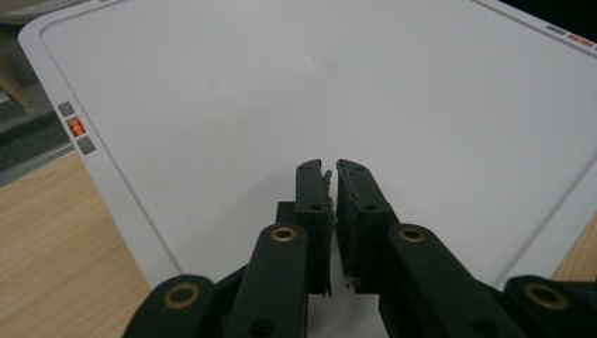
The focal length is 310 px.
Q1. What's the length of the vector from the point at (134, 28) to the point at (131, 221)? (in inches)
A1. Going straight from the point at (134, 28) to the point at (131, 221) covers 4.8 in.

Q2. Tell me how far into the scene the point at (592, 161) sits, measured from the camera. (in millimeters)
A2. Measured from the camera, the point at (592, 161) is 123 mm away.

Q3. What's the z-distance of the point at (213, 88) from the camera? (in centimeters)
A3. Relative to the camera, the point at (213, 88) sits at a depth of 14.5 cm.

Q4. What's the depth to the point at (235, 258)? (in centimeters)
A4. The point at (235, 258) sits 10.1 cm from the camera.

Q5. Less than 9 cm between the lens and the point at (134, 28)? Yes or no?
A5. no

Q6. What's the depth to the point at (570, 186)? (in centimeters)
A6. The distance between the lens and the point at (570, 186) is 11.6 cm.

